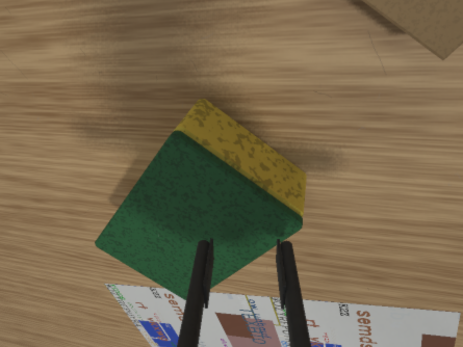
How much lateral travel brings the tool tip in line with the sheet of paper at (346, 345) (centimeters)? Right 8.6 centimeters.
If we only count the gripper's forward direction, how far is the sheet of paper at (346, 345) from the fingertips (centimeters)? 6.4 centimeters.
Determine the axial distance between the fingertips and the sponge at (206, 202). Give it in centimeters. 1.8 centimeters.
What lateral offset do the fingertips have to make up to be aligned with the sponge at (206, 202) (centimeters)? Left 1.8 centimeters.
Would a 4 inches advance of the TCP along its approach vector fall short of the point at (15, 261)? Yes.
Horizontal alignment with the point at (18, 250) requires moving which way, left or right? Left.
